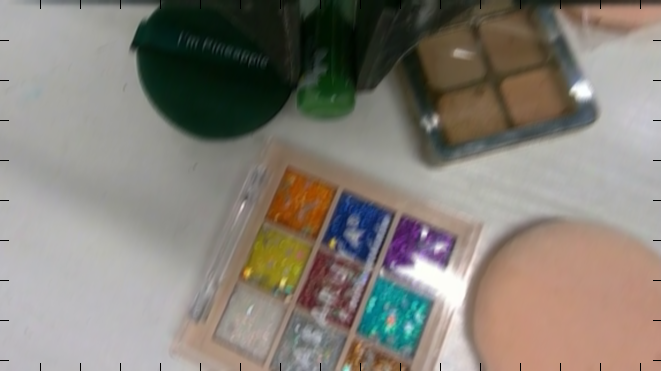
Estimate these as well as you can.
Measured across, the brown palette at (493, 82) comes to 55 mm.
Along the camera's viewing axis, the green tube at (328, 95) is 133 mm out.
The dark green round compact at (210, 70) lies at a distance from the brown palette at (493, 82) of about 92 mm.
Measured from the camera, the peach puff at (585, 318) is 125 mm away.
